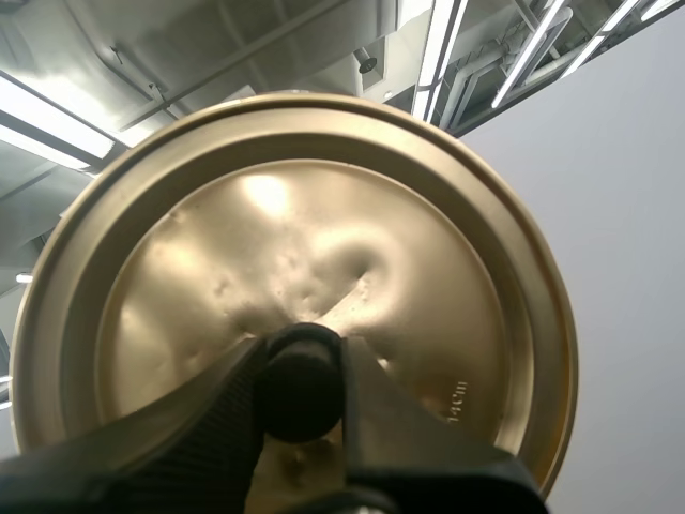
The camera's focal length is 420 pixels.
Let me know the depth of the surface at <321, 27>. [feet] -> approx. 7.0 ft
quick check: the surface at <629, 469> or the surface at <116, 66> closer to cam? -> the surface at <629, 469>
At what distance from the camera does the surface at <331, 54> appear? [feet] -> approx. 7.6 ft
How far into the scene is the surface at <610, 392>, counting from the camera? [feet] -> approx. 1.6 ft
